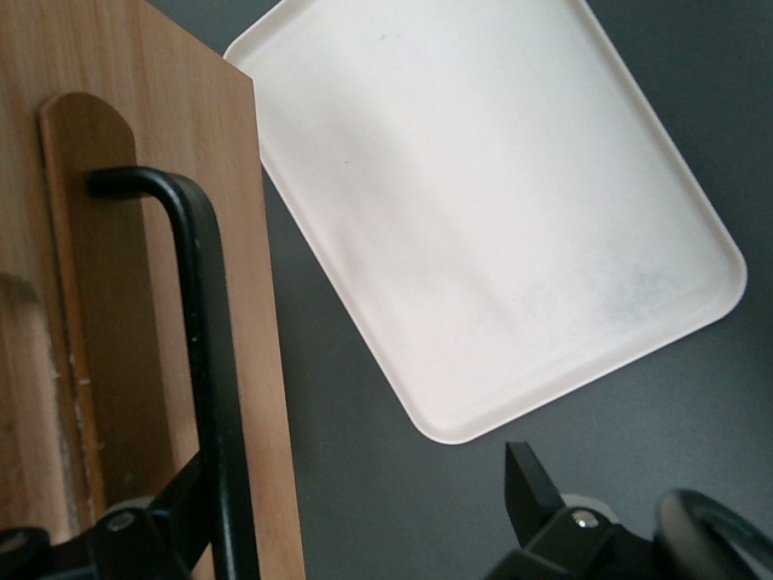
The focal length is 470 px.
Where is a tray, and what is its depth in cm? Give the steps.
Position in the image: (509, 224)
Opposite edges: (322, 263), (634, 82)
Size in pixels = sqrt((634 - 322)^2 + (263 - 82)^2) = 361 px
Physical size: about 27.2 cm
Distance from the camera = focal length * physical size / size in pixels = 470 * 27.2 / 361 = 35.4 cm
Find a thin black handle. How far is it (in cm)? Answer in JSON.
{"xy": [184, 199], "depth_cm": 12.4}
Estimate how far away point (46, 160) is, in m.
0.124
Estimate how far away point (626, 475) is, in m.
0.360
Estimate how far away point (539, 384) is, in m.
0.366
